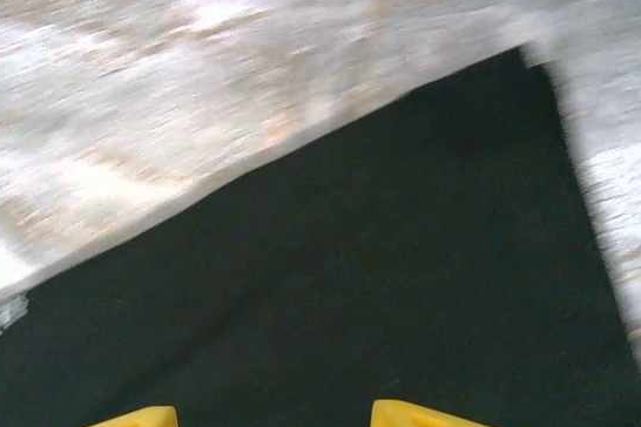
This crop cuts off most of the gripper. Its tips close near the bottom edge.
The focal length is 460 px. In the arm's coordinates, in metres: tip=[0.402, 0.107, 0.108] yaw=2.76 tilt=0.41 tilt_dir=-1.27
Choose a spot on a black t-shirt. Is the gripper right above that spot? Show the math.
Black t-shirt: pixel (362, 264)
Spot straight below the gripper: (332, 314)
Offset right in the picture: about 0.011 m
Offset up in the picture: about 0.021 m
Picture right, in the arm's axes = (cos(yaw), sin(yaw)) = (cos(2.76), sin(2.76)) = (-0.928, 0.372)
Picture up, in the arm's axes = (-sin(yaw), cos(yaw)) = (-0.372, -0.928)
Move = offset right * picture right + offset up * picture up = 0.011 * (-0.928, 0.372) + 0.021 * (-0.372, -0.928) = (-0.018, -0.015) m
New position = tip + move = (0.402, 0.107) + (-0.018, -0.015) = (0.384, 0.092) m
Length of the move = sqrt((-0.018)^2 + (-0.015)^2) = 0.023 m
Lined up (within 0.02 m)? 0.023 >= 0.02, so no
